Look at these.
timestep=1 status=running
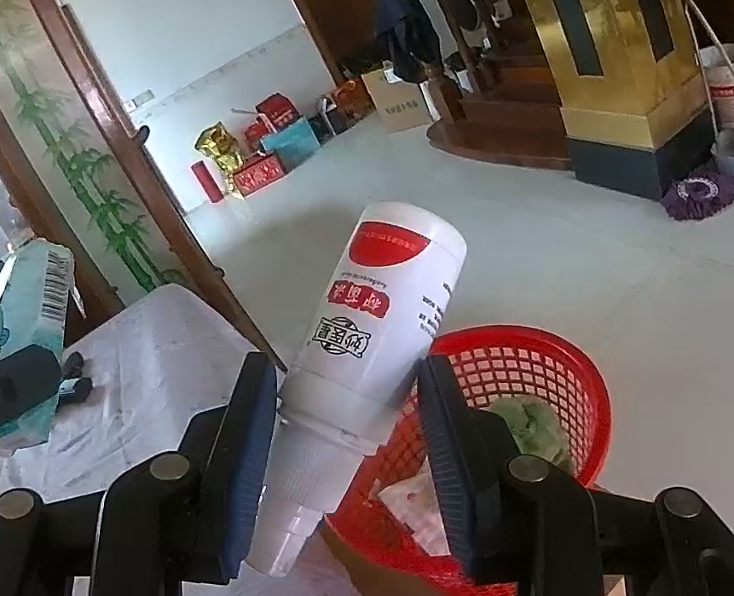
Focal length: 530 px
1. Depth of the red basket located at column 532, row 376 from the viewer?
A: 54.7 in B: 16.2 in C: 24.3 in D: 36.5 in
B
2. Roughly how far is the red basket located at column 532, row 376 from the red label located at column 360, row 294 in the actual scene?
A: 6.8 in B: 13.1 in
B
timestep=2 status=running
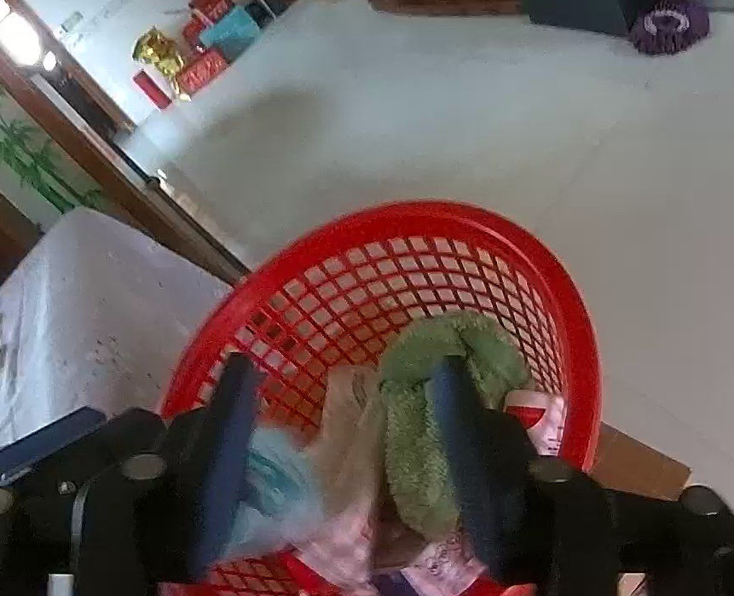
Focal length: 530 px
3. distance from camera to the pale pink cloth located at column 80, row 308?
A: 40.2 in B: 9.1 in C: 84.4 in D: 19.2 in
D
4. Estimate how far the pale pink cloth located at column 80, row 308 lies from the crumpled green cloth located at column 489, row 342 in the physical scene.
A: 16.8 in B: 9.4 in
A
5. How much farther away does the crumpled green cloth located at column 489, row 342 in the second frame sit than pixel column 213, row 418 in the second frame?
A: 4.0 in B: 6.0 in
B
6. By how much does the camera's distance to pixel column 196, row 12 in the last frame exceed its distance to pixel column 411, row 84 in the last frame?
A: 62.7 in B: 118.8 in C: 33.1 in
A
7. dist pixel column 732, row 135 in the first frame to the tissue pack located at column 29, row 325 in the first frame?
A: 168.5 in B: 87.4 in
B
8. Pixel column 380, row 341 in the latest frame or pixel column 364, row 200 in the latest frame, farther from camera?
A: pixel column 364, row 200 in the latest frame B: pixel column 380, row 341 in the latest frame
A
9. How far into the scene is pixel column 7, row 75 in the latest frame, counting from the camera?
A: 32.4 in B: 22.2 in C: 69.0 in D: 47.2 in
A
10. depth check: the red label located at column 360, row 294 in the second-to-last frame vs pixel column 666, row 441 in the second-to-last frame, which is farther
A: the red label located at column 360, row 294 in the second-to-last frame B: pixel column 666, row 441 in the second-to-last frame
B
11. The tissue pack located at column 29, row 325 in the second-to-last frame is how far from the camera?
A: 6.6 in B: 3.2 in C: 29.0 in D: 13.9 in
A
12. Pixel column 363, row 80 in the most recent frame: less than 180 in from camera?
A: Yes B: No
A
